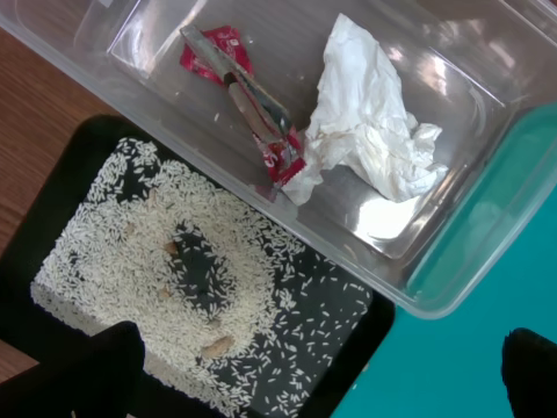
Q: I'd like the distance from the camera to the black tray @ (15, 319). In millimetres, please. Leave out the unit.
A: 297
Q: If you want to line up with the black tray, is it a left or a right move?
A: left
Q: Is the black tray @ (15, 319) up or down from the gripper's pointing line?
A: down
